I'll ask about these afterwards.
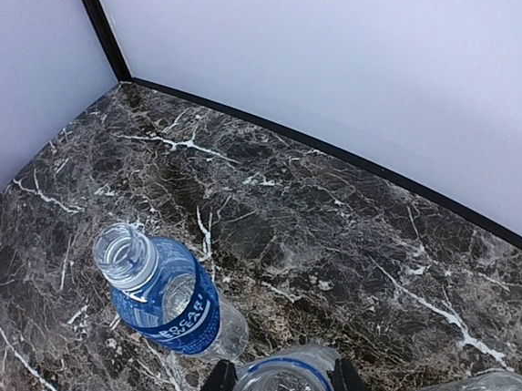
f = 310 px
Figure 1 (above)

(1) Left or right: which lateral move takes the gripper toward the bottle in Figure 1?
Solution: left
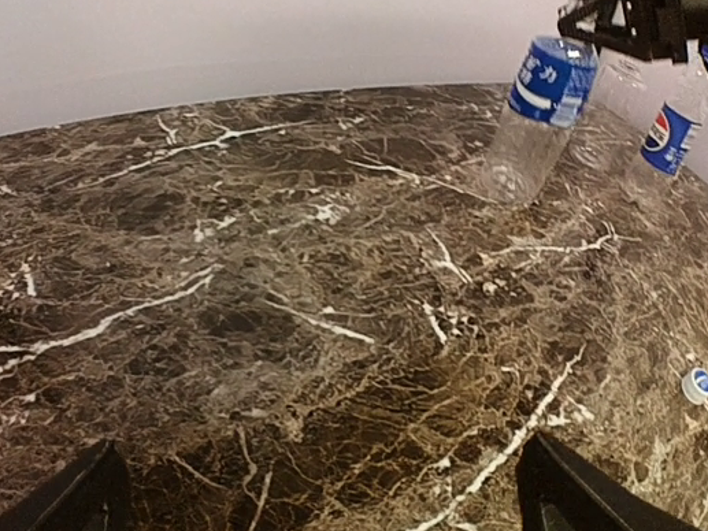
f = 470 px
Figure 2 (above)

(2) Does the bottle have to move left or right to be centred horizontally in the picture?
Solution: left
